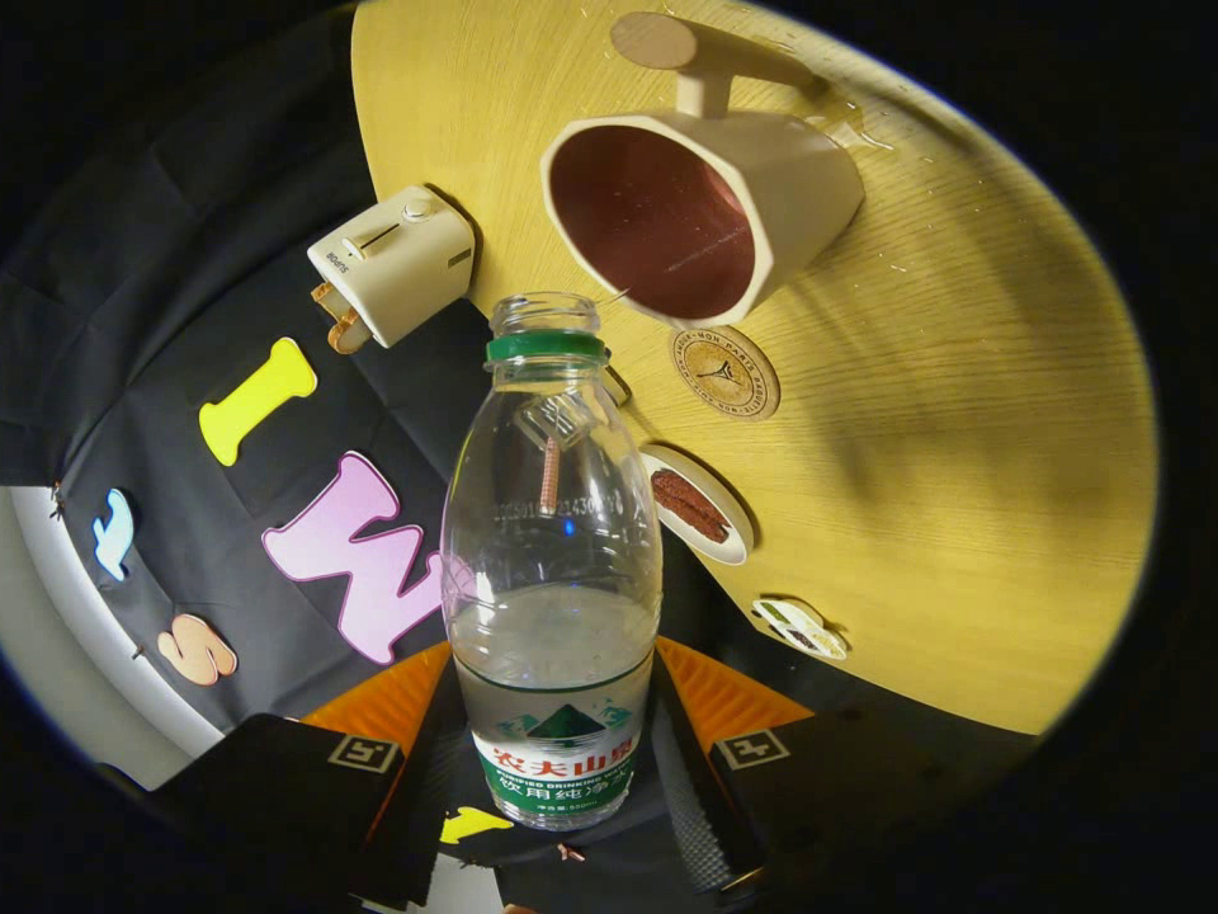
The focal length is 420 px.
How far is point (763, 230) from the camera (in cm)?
7.6
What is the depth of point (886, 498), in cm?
22.7
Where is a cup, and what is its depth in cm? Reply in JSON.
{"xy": [699, 215], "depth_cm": 14.6}
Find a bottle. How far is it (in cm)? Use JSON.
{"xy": [553, 559], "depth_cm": 9.1}
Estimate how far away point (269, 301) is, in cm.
64.6
